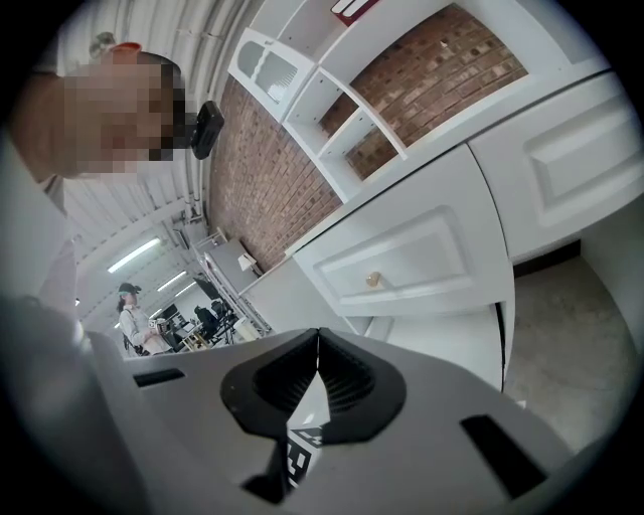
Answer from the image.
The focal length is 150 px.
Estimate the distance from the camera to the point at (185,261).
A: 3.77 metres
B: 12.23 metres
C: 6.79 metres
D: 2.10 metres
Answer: A
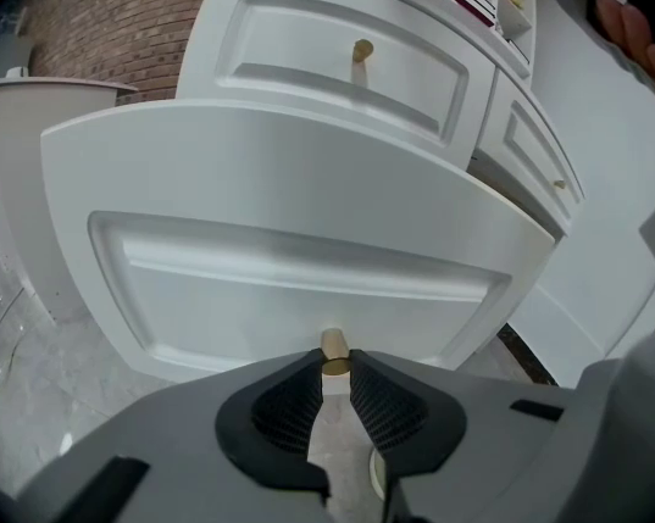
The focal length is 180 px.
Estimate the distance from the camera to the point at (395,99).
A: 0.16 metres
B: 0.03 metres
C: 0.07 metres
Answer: A
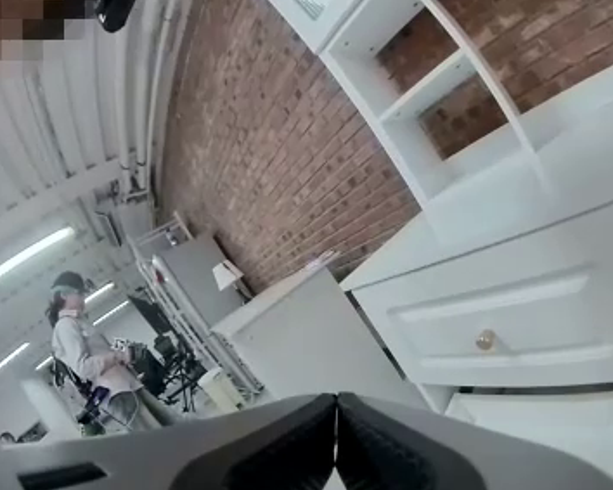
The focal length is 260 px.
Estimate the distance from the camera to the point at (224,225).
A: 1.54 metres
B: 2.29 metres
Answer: B
